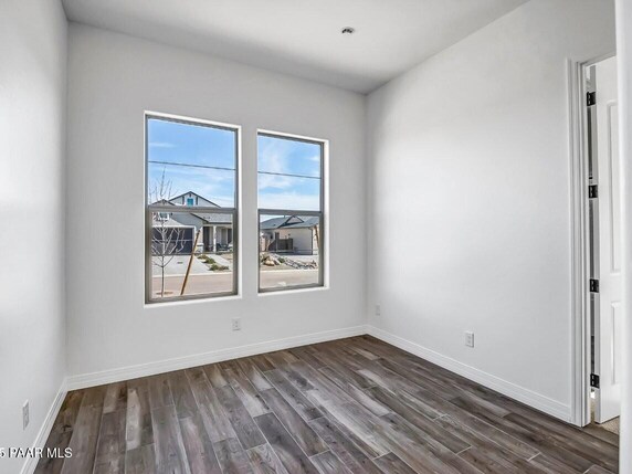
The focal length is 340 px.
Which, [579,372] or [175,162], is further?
[175,162]

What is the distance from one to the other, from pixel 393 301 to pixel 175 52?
3283mm

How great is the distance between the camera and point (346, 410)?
2393 mm

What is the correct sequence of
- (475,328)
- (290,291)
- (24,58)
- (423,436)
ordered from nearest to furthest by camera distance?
(24,58) < (423,436) < (475,328) < (290,291)

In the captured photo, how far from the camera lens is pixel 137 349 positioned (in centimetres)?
294

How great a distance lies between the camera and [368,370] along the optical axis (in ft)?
10.1

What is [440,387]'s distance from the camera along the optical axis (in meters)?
2.74

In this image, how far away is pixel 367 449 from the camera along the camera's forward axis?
1.97m

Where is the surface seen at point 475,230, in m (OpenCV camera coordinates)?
(1.35, -0.06, 2.86)

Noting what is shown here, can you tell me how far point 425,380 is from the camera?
2.86 metres

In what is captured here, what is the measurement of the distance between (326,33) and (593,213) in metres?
2.45

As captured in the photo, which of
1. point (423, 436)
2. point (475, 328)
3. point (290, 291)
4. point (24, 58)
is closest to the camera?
point (24, 58)

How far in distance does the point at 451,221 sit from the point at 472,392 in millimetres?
1427

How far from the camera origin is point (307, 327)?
380 cm

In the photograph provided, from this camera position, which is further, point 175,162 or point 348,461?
point 175,162

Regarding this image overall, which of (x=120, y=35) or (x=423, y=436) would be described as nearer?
(x=423, y=436)

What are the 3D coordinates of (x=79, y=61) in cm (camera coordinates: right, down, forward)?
(-190, -141, 274)

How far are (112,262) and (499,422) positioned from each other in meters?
3.14

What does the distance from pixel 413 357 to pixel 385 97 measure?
112 inches

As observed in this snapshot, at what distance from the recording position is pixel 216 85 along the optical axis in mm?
3282

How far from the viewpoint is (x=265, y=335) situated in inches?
140

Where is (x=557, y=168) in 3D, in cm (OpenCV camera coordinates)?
(164, -47, 230)

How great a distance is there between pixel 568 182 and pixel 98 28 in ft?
12.3
